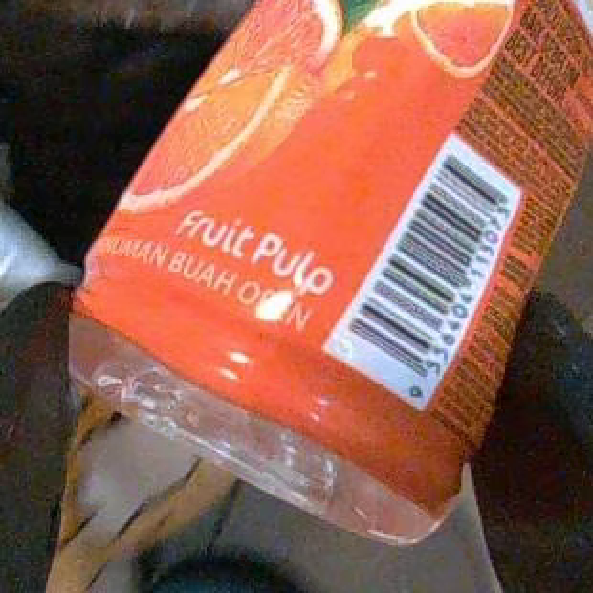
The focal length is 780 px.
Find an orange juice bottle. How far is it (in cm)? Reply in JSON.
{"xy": [316, 261], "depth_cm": 7.9}
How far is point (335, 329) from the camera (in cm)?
7.7
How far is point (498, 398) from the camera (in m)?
0.086
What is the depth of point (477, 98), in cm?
8.6
